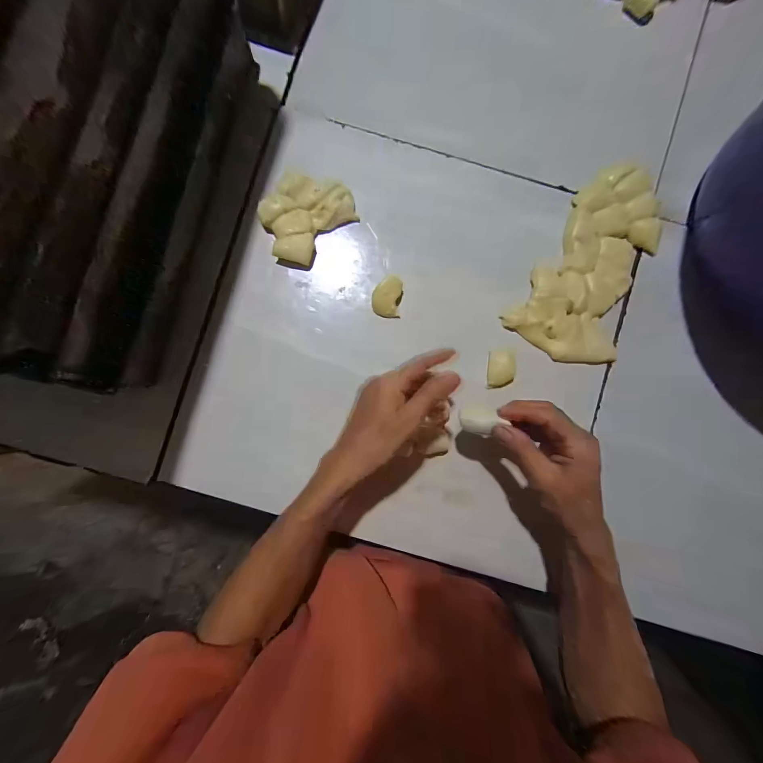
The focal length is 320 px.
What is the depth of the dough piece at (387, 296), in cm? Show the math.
Endpoints: (389, 275), (389, 318)
True span ~ 5.3 cm
Span in pixels = 318 - 275 = 43 px
Distance = focal length * true span / span in pixels = 320 * 5.3 / 43 = 39.4 cm
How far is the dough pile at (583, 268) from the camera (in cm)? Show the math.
Endpoints: (649, 172), (540, 350)
True span ~ 26.3 cm
Span in pixels = sqrt((649 - 540)**2 + (350 - 172)**2) = 209 px
Distance = focal length * true span / span in pixels = 320 * 26.3 / 209 = 40.3 cm
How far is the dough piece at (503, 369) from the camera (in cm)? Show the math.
Endpoints: (500, 349), (500, 388)
True span ~ 4.7 cm
Span in pixels = 388 - 349 = 39 px
Distance = focal length * true span / span in pixels = 320 * 4.7 / 39 = 38.6 cm
